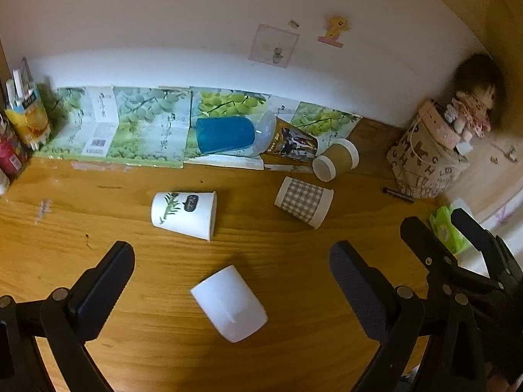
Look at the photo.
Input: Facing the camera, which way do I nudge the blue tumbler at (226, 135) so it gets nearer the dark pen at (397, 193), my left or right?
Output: left
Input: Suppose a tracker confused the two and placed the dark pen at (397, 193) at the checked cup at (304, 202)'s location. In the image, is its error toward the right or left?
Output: left
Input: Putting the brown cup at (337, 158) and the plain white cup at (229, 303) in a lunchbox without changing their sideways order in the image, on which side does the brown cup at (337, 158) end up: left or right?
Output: right
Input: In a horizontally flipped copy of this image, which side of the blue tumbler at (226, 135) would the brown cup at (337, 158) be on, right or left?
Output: left
